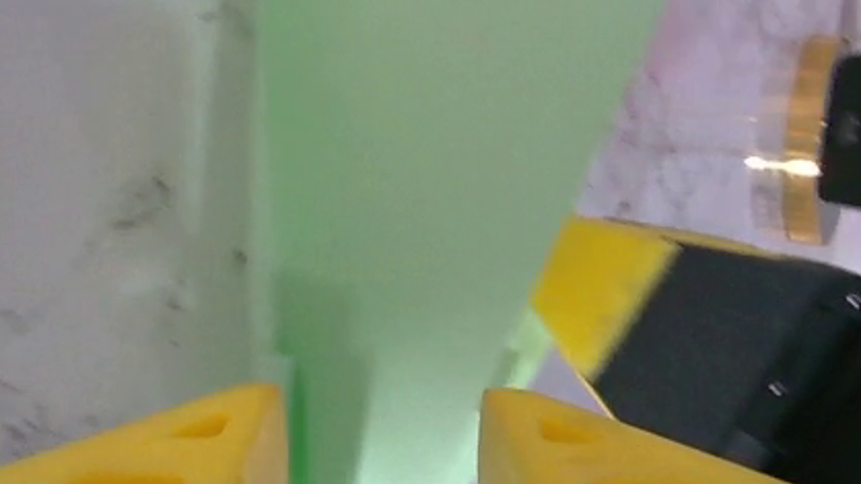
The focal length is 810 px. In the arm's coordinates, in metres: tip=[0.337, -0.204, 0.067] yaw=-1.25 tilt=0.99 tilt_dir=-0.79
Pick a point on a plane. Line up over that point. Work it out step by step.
Plane: at (400, 141)
Going straight down, the gripper lands at: (81, 324)
Gap right in the picture ≈ 0.050 m
Gap up in the picture ≈ 0.029 m
Picture right, in the arm's axes = (cos(yaw), sin(yaw)) = (cos(-1.25), sin(-1.25)) = (0.315, -0.949)
Picture up, in the arm's axes = (-sin(yaw), cos(yaw)) = (0.949, 0.315)
Move = gap right * picture right + gap up * picture up = 0.050 * (0.315, -0.949) + 0.029 * (0.949, 0.315) = (0.043, -0.038) m
New position = tip + move = (0.337, -0.204) + (0.043, -0.038) = (0.380, -0.242) m
Length of the move = sqrt(0.043^2 + (-0.038)^2) = 0.057 m
Lined up before moving (within 0.02 m)? 0.057 >= 0.02, so no
